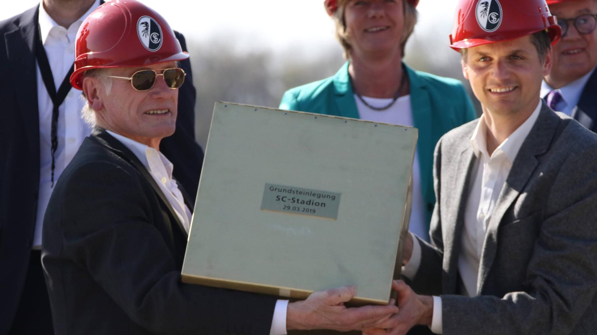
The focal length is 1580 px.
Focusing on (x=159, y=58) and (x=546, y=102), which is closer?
(x=159, y=58)

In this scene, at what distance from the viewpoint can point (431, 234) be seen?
7305 millimetres

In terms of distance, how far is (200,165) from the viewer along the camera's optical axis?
8.24 m

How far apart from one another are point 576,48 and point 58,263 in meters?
3.89

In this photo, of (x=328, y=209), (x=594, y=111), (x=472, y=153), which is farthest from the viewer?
(x=594, y=111)

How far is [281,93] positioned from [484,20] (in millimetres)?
46447

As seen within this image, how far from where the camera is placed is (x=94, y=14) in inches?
251

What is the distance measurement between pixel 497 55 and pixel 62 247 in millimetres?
1936

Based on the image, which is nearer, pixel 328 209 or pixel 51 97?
pixel 328 209

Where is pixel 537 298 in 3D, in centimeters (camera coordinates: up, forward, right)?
(-49, 593, 90)

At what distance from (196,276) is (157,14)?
4.87 ft

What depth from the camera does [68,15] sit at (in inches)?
331

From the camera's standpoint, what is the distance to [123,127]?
6352mm

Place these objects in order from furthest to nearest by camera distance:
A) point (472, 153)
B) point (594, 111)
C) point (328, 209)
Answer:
point (594, 111) > point (472, 153) > point (328, 209)

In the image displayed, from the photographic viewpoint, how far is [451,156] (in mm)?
7078

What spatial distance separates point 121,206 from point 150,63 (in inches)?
32.6

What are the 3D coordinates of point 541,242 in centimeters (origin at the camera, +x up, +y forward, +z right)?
(-28, 602, 92)

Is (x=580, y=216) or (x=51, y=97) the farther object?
(x=51, y=97)

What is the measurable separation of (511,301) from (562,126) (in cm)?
75

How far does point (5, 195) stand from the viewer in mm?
7645

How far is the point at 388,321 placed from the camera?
18.9ft

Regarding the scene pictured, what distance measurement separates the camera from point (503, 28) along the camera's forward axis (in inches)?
245

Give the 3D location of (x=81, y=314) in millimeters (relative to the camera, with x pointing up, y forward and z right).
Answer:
(-529, 5703, -781)
